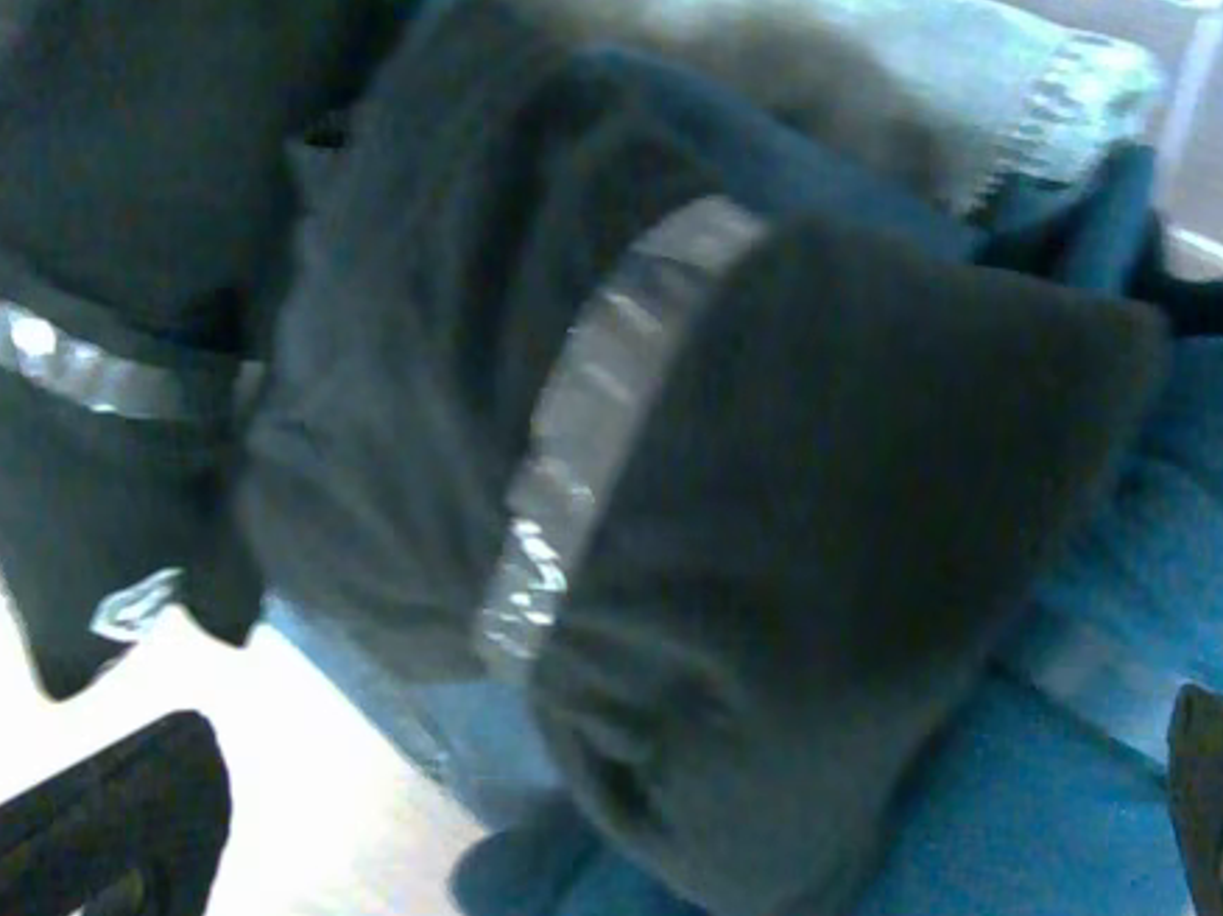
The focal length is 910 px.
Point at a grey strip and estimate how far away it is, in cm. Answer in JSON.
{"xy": [635, 322], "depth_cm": 14.5}
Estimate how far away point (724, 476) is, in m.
0.139
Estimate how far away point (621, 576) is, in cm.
15.0
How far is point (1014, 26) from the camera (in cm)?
17.2
